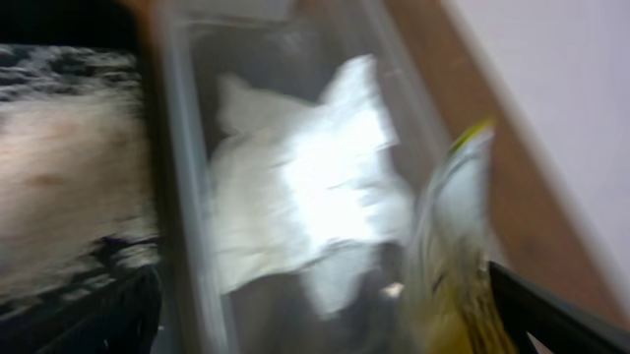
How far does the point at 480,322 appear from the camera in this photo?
0.089m

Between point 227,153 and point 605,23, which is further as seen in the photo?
point 605,23

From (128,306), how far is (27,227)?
0.503 ft

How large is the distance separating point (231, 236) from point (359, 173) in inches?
3.58

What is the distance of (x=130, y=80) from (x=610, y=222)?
483 millimetres

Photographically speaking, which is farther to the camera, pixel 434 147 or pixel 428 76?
pixel 428 76

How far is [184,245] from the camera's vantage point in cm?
20.3

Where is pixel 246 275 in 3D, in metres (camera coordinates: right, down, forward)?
(-0.040, 0.061, 0.194)

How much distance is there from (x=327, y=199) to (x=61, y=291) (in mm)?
161

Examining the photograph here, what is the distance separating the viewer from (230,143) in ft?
0.743

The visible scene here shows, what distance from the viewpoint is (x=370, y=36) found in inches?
14.76

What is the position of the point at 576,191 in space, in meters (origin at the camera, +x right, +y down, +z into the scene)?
(0.302, 0.018, 0.362)

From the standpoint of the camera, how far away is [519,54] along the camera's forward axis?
1.313ft

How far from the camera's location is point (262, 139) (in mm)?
236

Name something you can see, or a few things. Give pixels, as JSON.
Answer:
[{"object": "yellow-green printed snack wrapper", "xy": [458, 246]}]

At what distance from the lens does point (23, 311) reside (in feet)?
0.540

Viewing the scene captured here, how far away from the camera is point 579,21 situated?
344 mm

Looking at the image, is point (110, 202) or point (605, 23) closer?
point (110, 202)
